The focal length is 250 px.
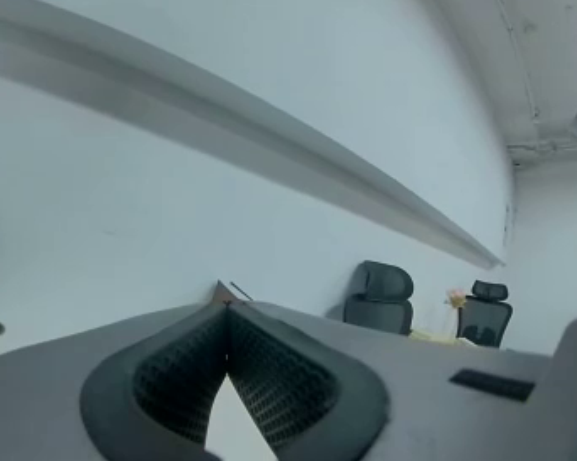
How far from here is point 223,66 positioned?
19.68 inches

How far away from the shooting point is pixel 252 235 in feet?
2.60

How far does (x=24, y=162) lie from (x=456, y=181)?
6.727ft

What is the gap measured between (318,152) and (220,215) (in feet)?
1.38

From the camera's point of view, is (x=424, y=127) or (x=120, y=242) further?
(x=424, y=127)

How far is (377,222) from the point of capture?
1.22m

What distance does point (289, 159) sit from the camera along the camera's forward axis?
844 millimetres

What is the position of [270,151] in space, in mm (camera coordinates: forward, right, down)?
(793, -51, -254)

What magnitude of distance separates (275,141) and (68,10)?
67.9 centimetres

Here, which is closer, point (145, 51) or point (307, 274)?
point (145, 51)

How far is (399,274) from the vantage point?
1.23 meters

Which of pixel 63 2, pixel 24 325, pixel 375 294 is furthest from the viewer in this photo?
pixel 375 294

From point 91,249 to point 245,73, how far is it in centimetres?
58.5

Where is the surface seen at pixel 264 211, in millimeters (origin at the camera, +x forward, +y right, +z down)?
(807, -76, -58)

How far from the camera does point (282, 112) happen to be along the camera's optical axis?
2.081ft

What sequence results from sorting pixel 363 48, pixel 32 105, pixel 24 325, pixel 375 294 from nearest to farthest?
1. pixel 32 105
2. pixel 24 325
3. pixel 363 48
4. pixel 375 294

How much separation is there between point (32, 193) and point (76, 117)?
21.4 cm

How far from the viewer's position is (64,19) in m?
0.28

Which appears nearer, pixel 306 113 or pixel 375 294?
pixel 306 113

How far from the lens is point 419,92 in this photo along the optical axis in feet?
3.76

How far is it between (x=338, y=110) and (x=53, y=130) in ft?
2.67

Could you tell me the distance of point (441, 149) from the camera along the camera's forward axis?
1.35 metres

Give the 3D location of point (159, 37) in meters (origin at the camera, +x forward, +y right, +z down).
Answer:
(0.393, -0.261, -0.408)
